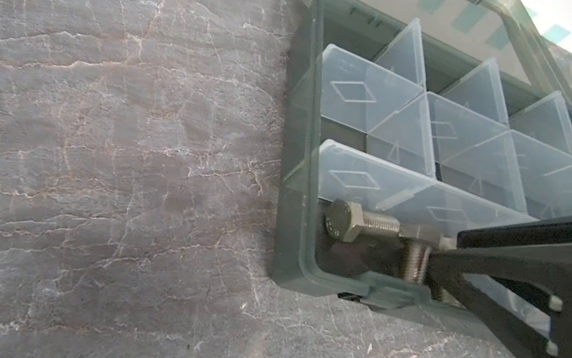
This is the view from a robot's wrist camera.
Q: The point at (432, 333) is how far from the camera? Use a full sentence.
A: From the viewpoint of this photo, the point at (432, 333) is 26.2 centimetres away.
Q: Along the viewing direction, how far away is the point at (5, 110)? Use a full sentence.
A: In camera coordinates, the point at (5, 110) has a depth of 17.3 centimetres.
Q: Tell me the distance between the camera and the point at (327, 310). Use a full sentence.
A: From where the picture was taken, the point at (327, 310) is about 22.8 centimetres away.
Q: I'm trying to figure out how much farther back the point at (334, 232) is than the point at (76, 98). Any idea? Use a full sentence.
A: From the viewpoint, the point at (334, 232) is farther than the point at (76, 98) by approximately 3.8 centimetres.
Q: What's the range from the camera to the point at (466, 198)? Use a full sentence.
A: Measured from the camera, the point at (466, 198) is 23.9 centimetres away.
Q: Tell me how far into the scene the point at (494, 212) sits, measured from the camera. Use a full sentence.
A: Looking through the camera, the point at (494, 212) is about 25.1 centimetres away.
